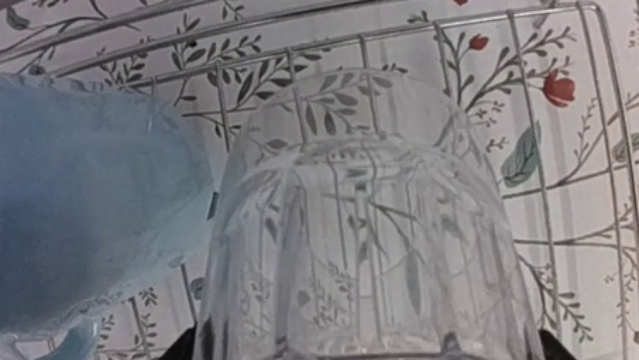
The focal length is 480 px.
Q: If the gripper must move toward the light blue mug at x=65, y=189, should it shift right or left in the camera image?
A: left
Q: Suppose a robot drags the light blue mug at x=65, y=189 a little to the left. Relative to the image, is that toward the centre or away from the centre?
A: away from the centre
